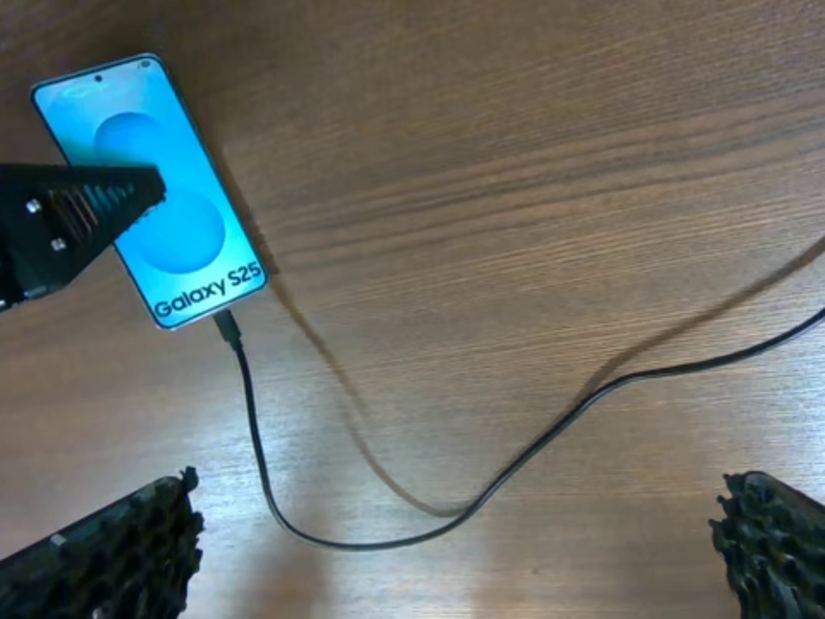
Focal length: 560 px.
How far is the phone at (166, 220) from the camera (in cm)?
30.9
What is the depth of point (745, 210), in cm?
26.5
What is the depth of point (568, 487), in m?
0.344
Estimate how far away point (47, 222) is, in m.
0.277
